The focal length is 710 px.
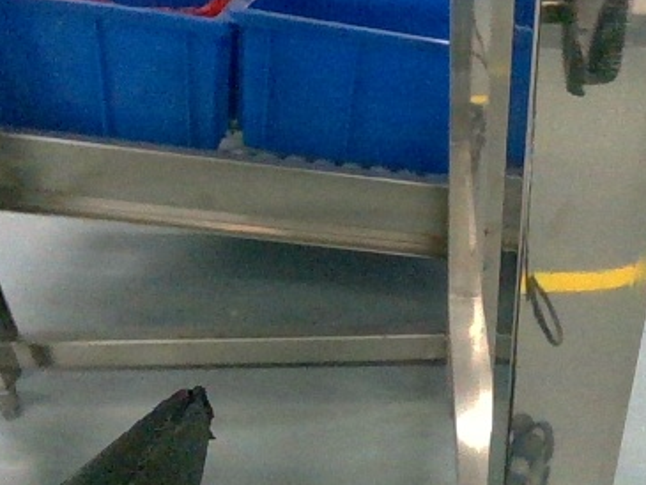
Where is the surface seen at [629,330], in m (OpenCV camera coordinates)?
(0.090, 0.026, 0.198)

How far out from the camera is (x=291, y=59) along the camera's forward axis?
842 mm

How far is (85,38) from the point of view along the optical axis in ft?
2.796

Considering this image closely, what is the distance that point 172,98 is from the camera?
884mm

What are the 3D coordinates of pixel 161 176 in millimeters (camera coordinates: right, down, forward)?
(-188, -79, 882)

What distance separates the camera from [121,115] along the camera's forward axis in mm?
903

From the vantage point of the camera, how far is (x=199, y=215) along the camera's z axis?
2.975 feet

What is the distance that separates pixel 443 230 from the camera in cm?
88.2

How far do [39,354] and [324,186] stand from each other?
0.442 m

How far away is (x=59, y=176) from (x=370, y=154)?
1.224 ft

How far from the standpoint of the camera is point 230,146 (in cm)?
91.7

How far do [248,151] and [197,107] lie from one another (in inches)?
3.14

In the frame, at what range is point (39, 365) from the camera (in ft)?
3.253

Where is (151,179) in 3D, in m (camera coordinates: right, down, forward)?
(-0.201, -0.075, 0.885)

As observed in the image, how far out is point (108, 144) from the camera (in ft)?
2.859
